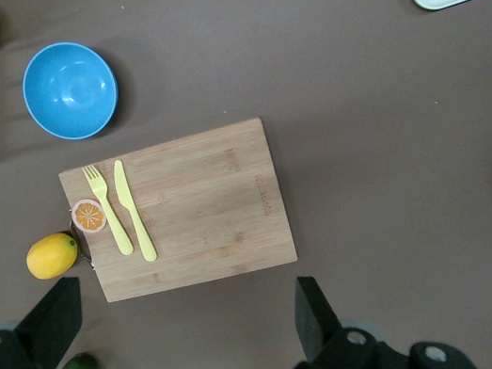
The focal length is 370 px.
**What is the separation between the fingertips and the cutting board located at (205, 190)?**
Around 39.9 cm to the cutting board located at (205, 190).

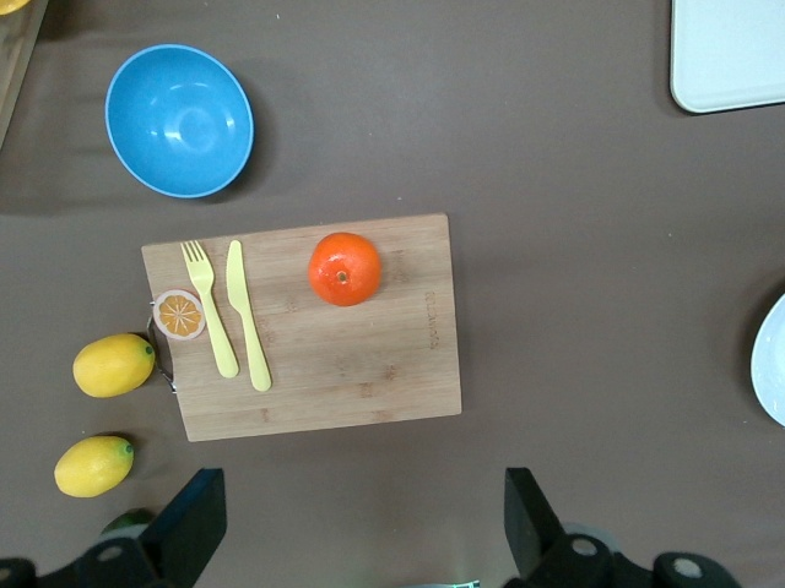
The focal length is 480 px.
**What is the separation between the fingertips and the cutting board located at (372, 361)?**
Around 38.1 cm to the cutting board located at (372, 361).

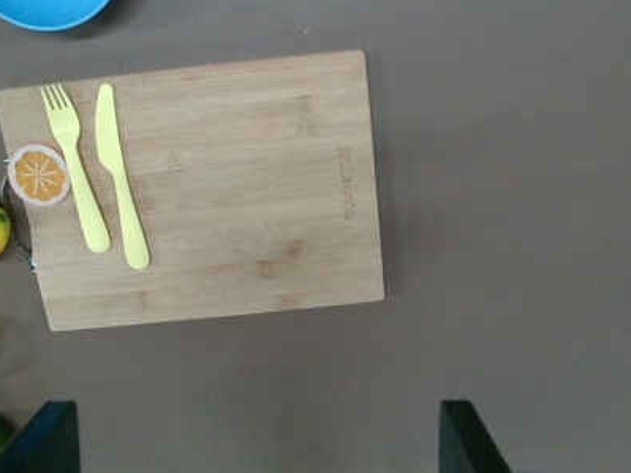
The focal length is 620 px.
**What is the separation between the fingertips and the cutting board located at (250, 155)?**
Around 39.8 cm to the cutting board.

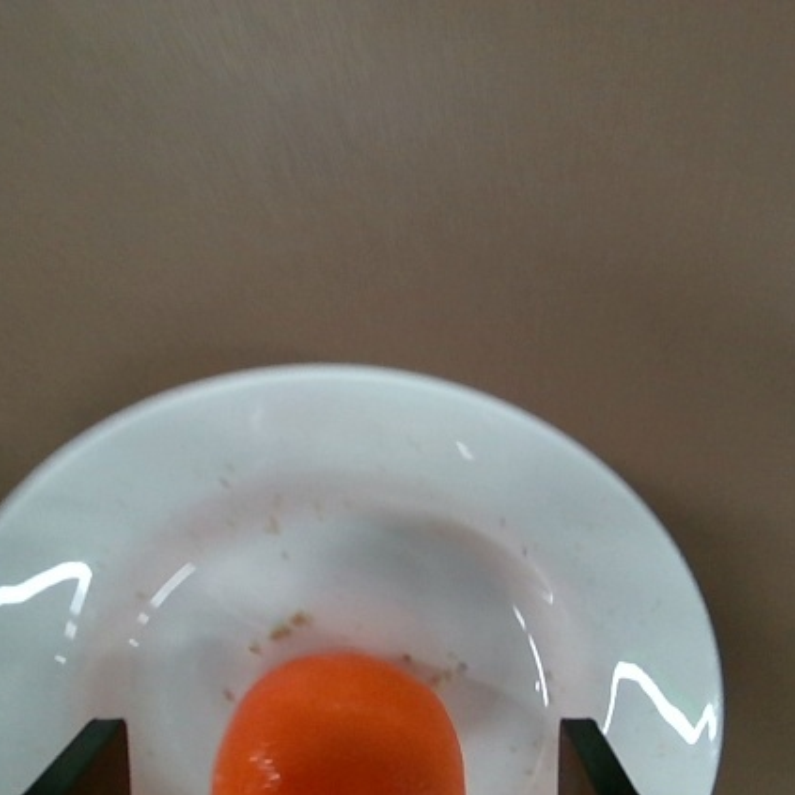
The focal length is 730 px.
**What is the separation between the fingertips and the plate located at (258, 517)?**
Around 7.4 cm to the plate.

